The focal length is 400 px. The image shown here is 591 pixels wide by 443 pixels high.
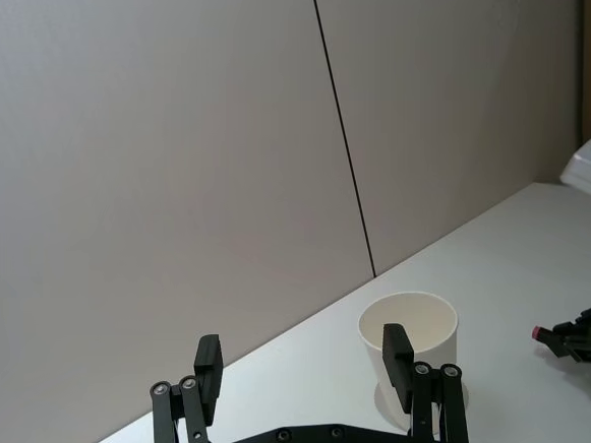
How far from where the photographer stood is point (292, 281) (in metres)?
0.575

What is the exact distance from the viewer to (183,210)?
0.472 m

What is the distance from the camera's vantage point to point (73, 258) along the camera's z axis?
420 millimetres

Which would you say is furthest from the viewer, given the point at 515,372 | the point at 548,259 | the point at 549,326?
the point at 548,259

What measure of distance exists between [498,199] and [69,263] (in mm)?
722

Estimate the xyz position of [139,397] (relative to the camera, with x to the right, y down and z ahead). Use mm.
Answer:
(-192, 217, 492)

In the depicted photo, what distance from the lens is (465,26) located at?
0.618 m

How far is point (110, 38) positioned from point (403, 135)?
1.379 feet

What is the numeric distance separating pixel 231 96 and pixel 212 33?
7.2 centimetres

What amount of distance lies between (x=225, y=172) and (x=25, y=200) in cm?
21.1

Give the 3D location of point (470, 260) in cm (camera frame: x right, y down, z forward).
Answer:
(26.9, 6.0, 62.4)

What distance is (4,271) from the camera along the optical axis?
1.272 feet

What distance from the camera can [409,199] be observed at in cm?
65.4

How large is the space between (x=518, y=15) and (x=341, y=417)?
681mm

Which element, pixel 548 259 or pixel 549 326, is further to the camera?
pixel 548 259

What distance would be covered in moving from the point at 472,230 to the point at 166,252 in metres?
0.516

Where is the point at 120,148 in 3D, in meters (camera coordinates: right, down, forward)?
(-0.187, -0.078, 0.421)

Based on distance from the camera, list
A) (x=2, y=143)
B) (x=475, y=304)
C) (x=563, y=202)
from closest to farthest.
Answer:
(x=2, y=143) < (x=475, y=304) < (x=563, y=202)

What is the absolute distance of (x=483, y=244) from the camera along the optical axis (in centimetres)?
65.8

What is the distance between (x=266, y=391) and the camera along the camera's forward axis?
483 mm

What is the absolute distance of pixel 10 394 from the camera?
414 mm

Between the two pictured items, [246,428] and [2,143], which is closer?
[2,143]
